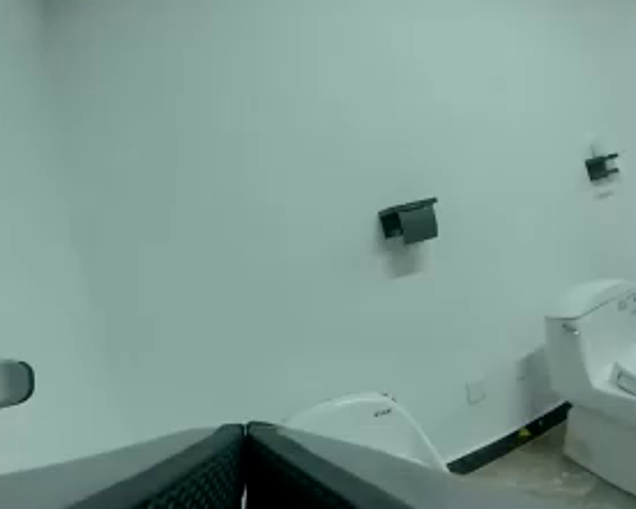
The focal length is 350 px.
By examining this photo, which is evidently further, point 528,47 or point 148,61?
point 528,47

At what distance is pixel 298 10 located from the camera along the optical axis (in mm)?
1192

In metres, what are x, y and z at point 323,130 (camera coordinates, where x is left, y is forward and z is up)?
(-0.028, 1.185, 0.434)

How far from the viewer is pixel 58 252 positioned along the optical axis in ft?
2.978

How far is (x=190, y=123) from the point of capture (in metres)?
1.093

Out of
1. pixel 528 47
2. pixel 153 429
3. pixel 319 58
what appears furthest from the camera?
pixel 528 47

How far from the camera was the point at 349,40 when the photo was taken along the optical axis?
1.225 meters

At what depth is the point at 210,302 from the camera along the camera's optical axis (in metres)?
1.084

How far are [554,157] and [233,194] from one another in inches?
53.28

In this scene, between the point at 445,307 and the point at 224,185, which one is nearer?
the point at 224,185

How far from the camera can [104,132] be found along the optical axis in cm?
103.1

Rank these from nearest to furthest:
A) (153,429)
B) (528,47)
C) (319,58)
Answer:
(153,429) → (319,58) → (528,47)

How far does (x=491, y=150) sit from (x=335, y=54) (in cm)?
71.2

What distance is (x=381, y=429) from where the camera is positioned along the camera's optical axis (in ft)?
2.828

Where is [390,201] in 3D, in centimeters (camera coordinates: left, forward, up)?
(-25.6, 122.0, 18.3)

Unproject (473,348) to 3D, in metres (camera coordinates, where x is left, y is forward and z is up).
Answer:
(-0.584, 1.263, -0.348)

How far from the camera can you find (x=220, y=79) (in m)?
1.120

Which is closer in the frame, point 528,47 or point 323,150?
point 323,150

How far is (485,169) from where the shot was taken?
1.306 metres

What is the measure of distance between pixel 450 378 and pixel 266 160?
40.24 inches

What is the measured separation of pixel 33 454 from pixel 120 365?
17.70 inches

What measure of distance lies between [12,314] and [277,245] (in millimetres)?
800

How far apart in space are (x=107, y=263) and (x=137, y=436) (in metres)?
0.610
